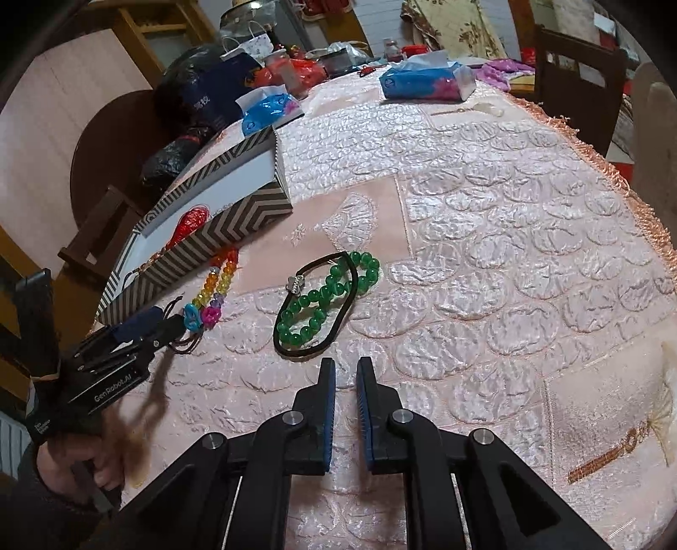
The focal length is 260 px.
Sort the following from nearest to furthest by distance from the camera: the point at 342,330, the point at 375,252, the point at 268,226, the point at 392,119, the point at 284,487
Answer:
the point at 284,487 < the point at 342,330 < the point at 375,252 < the point at 268,226 < the point at 392,119

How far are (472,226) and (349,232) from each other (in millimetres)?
85

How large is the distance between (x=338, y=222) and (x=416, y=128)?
176 mm

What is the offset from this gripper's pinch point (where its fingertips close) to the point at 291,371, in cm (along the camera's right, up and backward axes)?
(-2.8, -0.3, -1.2)

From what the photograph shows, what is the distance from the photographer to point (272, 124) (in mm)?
429

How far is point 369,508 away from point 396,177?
0.757ft

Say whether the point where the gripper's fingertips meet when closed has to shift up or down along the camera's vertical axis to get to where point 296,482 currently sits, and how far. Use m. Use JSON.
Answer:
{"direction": "down", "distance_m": 0.054}

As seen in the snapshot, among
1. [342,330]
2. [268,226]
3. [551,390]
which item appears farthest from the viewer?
[268,226]

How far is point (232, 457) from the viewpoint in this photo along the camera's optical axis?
2.40 inches

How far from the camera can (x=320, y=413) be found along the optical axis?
8.2cm

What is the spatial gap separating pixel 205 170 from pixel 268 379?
15.02 inches

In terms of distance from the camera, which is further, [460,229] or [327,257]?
[327,257]

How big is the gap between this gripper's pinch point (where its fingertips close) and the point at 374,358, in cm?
1.8

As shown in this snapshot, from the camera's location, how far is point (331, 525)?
8.8 cm

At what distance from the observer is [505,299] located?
11.7 cm

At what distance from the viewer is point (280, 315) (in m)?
0.162

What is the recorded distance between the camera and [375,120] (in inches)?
11.63

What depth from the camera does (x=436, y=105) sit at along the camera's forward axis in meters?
0.272

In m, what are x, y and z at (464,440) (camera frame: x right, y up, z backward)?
(0.038, -0.043, -0.066)

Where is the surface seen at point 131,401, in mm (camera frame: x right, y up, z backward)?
(-206, -99, -182)

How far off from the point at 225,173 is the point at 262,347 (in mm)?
348

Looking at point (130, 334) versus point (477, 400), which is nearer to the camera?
point (477, 400)

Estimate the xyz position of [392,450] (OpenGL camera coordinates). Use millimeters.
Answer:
(15, -43, -65)

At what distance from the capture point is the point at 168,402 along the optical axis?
16.4 centimetres

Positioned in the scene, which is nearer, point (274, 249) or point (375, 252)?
point (375, 252)

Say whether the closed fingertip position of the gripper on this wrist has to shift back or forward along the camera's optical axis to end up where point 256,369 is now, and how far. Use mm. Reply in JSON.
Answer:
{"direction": "forward", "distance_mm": 21}

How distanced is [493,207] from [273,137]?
0.343 m
